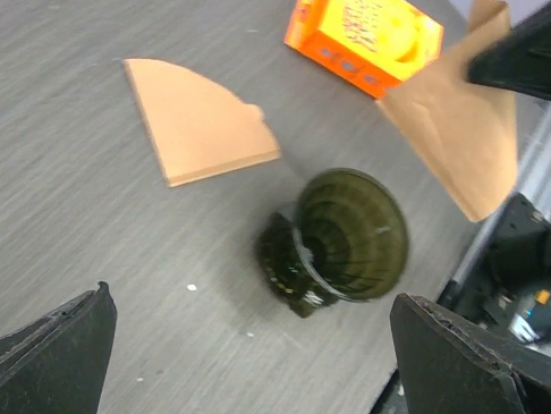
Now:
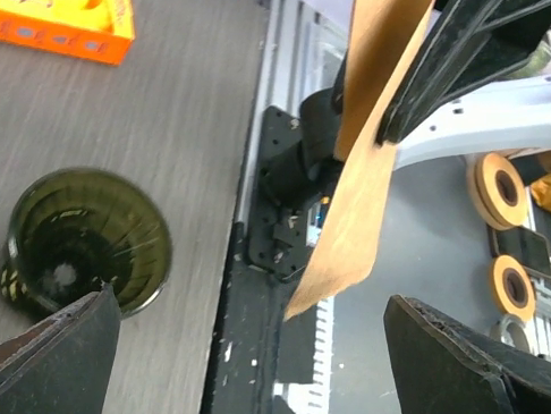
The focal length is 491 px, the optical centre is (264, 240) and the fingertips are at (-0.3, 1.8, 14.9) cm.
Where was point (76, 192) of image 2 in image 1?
[349, 190]
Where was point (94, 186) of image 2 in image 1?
[364, 191]
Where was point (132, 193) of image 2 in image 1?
[390, 207]
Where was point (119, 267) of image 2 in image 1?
[353, 266]
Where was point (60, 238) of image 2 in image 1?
[316, 225]
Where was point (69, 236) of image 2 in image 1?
[322, 227]
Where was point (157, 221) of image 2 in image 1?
[402, 238]
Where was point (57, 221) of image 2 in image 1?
[324, 208]
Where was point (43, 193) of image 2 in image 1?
[326, 181]
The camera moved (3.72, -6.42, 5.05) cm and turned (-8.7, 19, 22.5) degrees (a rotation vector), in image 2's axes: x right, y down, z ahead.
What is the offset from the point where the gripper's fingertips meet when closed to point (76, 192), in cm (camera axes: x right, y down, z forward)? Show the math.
Same point in image 1: (349, 190)
Lens distortion: small
Corrected for the turn = (349, 190) rotated by (8.7, -19, -22.5) degrees = (147, 116)
Parallax in y = 116 - 192 = -76 px
Pixels from centre = 116 - 240 = -124 px
Depth = (focal length * move down - pixels from centre * move ahead) / parallax = (491 * (-6.42) - (-124) * 5.05) / (-76) = (-3152.22 - (-626.2)) / (-76) = -2526.02 / (-76) = 33.2 cm
Right of the camera = (x - centre x) * depth / focal length = (76 - 264) * 33.2 / 491 = -12.7 cm
Down from the camera = (y - centre y) * depth / focal length = (192 - 240) * 33.2 / 491 = -3.2 cm
Offset = (right, down, depth) - fingertips = (-12.7, -3.2, 33.2) - (-0.3, 1.8, 14.9) = (-12.4, -5.0, 18.3) cm
Between the fingers? no
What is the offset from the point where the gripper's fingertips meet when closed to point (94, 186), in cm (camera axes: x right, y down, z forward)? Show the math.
Same point in image 1: (364, 191)
Lens distortion: small
Corrected for the turn = (364, 191) rotated by (8.7, -19, -22.5) degrees = (162, 112)
Parallax in y = 112 - 186 = -74 px
Pixels from centre = 112 - 240 = -128 px
Depth = (focal length * move down - pixels from centre * move ahead) / parallax = (491 * (-6.42) - (-128) * 5.05) / (-74) = (-3152.22 - (-646.4)) / (-74) = -2505.82 / (-74) = 33.9 cm
Right of the camera = (x - centre x) * depth / focal length = (94 - 264) * 33.9 / 491 = -11.7 cm
Down from the camera = (y - centre y) * depth / focal length = (186 - 240) * 33.9 / 491 = -3.7 cm
Offset = (right, down, depth) - fingertips = (-11.7, -3.7, 33.9) - (-0.3, 1.8, 14.9) = (-11.4, -5.5, 19.0) cm
Between the fingers? no
